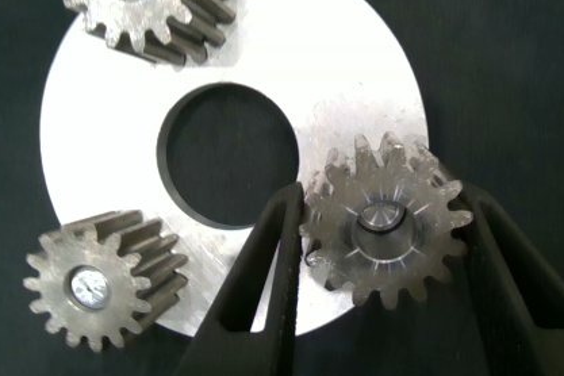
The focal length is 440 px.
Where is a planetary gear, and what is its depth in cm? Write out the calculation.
Position in the image: (156, 12)
Endpoints: (83, 19), (233, 19)
Size in the image = 233 − 83 = 150 px
Physical size ≈ 4.2 cm
Depth = focal length × physical size ÷ size in the image = 440 × 4.2 ÷ 150 = 12.3 cm
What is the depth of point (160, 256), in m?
0.151
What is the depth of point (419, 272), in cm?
10.7
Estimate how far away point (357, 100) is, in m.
0.137
